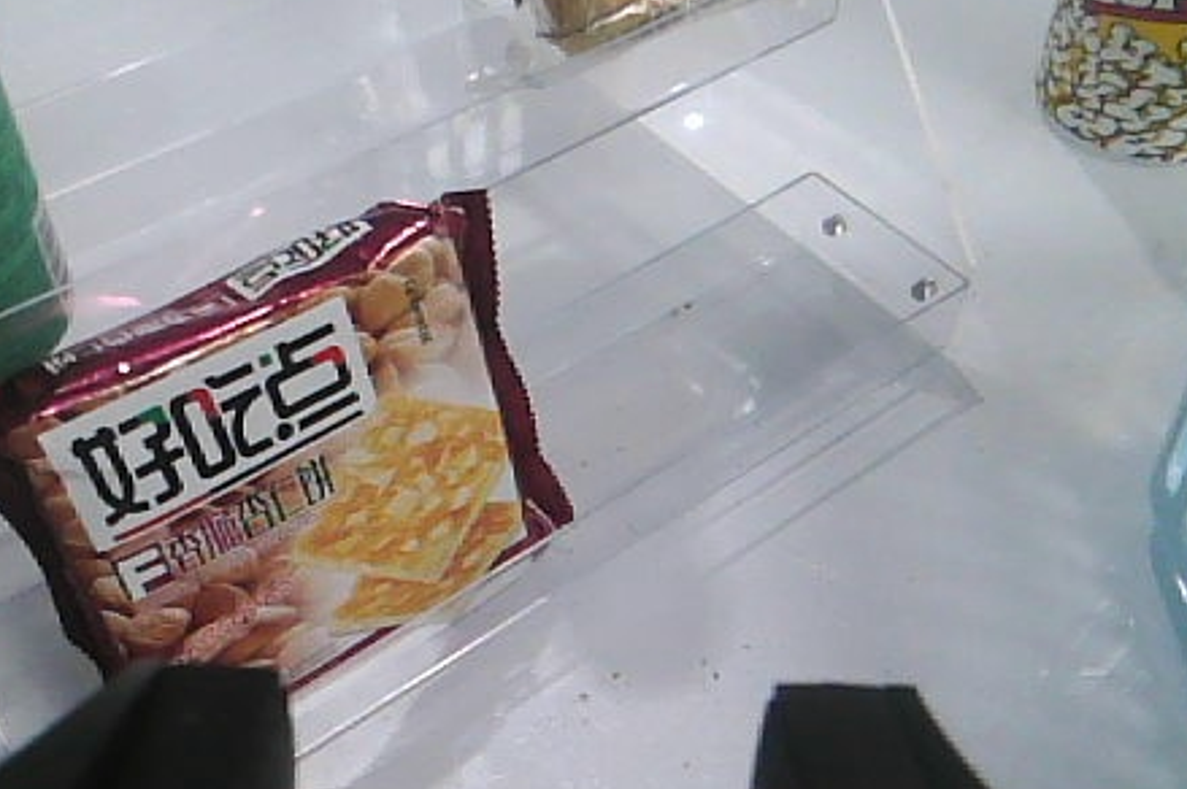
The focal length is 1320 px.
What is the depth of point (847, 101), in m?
0.587
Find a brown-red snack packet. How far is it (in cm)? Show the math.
Pixel: (274, 466)
Edges: (48, 580), (509, 360)
Span in the image = sqrt((509 - 48)^2 + (580 - 360)^2) = 511 px
Physical span: about 13.6 cm
Depth = focal length * physical span / span in the image = 1320 * 13.6 / 511 = 35.1 cm
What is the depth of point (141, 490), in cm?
31.9
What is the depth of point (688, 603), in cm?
41.9
